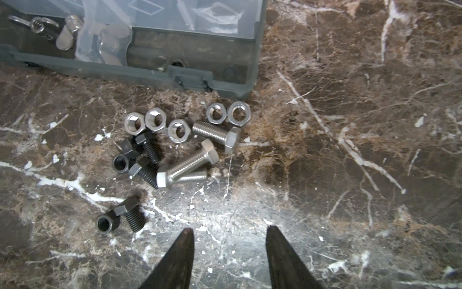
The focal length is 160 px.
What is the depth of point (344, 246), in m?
0.169
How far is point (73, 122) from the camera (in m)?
0.198
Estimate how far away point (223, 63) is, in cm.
18.1
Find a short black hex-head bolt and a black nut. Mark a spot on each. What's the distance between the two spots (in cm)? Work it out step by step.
Short black hex-head bolt: at (127, 209), depth ≈ 17.0 cm
Black nut: at (108, 221), depth ≈ 19.0 cm
Offset across the image ≈ 4.1 cm
Depth offset = 19.0 − 17.0 = 2.0 cm
Total distance = √(offset across the image² + depth offset²) = √(4.1² + 2.0²) = 4.6 cm
